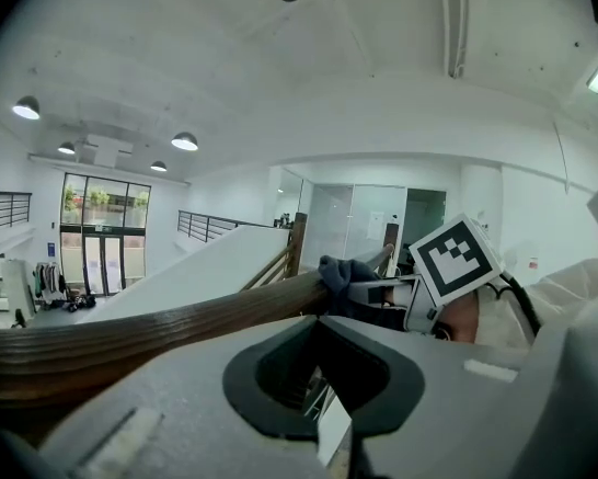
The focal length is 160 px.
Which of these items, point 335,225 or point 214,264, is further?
point 335,225

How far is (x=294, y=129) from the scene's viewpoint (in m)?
2.47

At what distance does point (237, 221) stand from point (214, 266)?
2.14m

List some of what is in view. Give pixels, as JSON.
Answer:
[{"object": "handrail", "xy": [148, 328]}, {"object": "cloth", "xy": [341, 280]}]

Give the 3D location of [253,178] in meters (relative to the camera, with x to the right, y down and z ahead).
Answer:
(-1.016, -1.348, 3.463)

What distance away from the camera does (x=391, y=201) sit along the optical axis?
3340 millimetres

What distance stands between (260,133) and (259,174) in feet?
2.84

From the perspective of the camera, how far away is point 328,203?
4375 mm

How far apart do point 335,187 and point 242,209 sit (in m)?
2.45

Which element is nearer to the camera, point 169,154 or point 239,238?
point 239,238

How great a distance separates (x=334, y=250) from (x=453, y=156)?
3.31m

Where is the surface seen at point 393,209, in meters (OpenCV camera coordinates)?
(2.131, -0.664, 3.329)

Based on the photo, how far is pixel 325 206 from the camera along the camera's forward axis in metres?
4.41

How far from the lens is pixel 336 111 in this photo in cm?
202.5

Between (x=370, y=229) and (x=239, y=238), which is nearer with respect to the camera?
(x=239, y=238)

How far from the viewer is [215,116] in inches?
123.31

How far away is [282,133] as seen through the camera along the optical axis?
8.609ft

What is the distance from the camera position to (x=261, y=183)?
3315 millimetres
